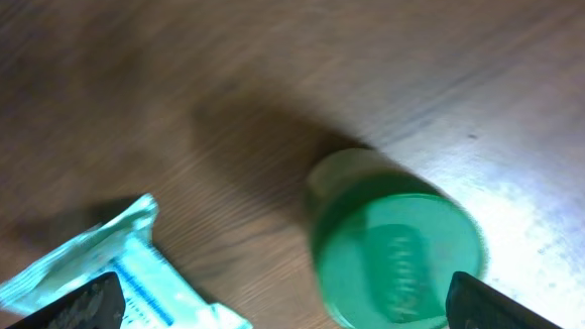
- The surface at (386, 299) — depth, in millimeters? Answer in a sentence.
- The depth of the surface at (386, 299) is 128 mm.
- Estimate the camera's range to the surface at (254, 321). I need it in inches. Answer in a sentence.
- Along the camera's viewing axis, the surface at (254, 321) is 8.8 in out.
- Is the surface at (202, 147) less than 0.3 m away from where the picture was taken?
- Yes.
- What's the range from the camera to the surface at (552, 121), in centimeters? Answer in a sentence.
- The estimated depth of the surface at (552, 121) from the camera is 20.1 cm.
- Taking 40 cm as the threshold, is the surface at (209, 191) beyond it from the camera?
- No.
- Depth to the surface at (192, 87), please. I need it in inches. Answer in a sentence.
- The camera is separated from the surface at (192, 87) by 7.2 in.
